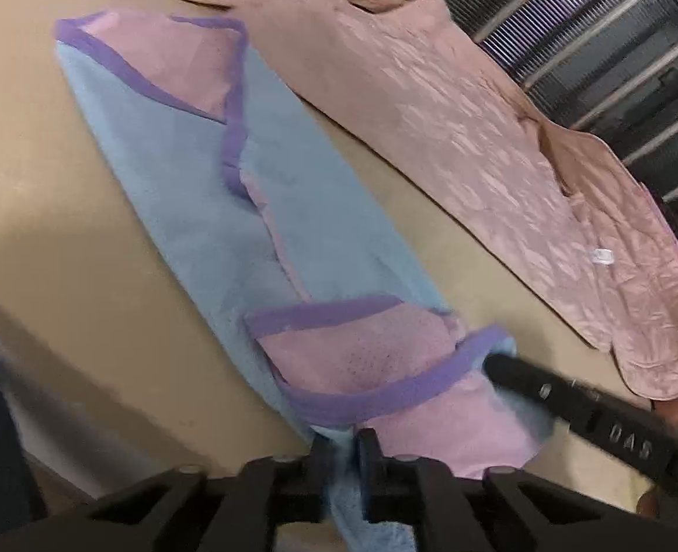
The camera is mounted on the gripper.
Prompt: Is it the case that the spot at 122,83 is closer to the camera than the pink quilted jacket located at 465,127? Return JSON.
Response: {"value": true}

